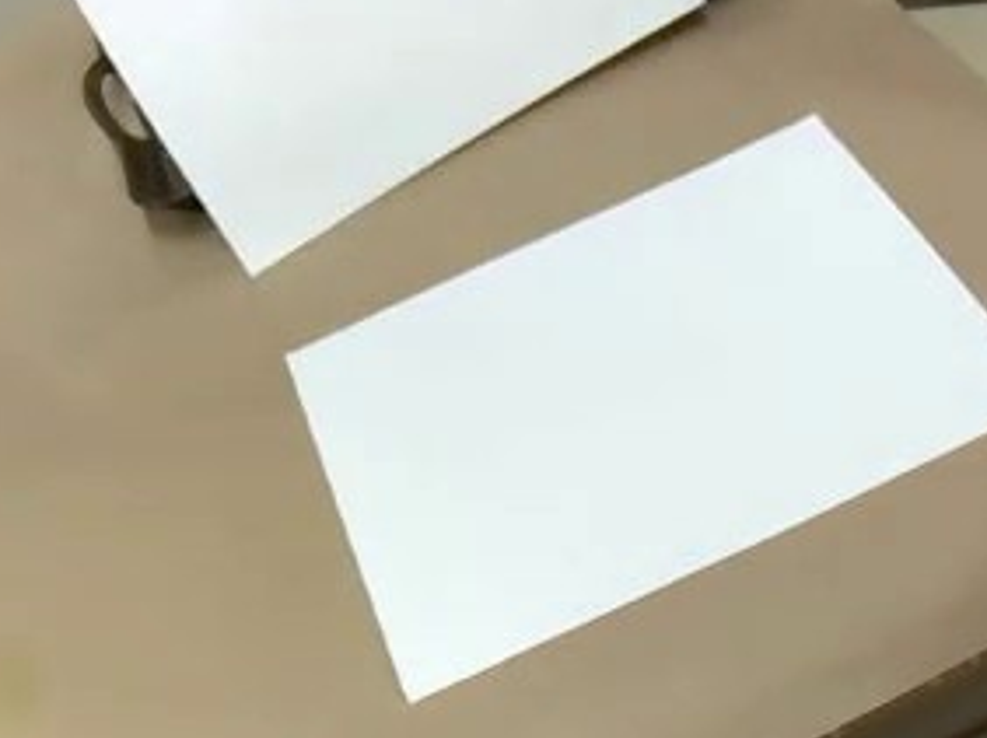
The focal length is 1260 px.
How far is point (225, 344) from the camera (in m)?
0.62
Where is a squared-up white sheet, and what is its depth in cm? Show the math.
Location: (743, 348)
Endpoints: (349, 529), (940, 257)
Apparent span = sqrt((940 - 349)^2 + (529 - 257)^2) = 651 px
Physical span: about 29.3 cm
Distance from the camera = focal length * physical span / apparent span = 1260 * 29.3 / 651 = 56.7 cm
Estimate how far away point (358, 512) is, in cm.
54.3
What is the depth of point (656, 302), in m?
0.57
